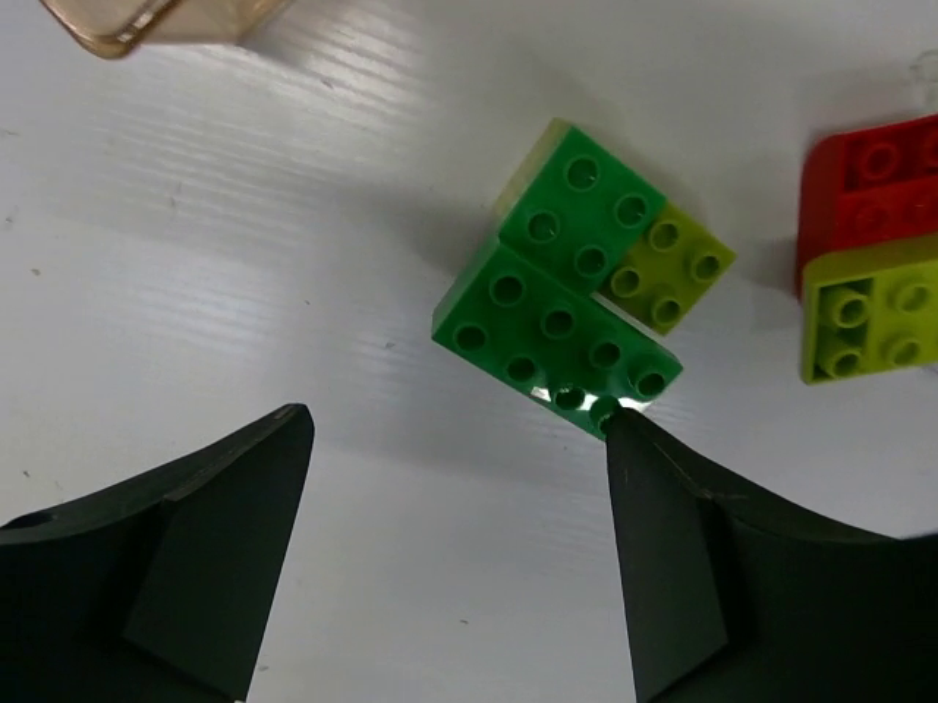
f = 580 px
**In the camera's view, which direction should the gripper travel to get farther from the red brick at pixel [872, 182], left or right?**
left

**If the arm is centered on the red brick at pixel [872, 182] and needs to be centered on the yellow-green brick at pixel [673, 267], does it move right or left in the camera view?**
left

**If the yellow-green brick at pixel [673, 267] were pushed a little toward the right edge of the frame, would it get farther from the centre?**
yes

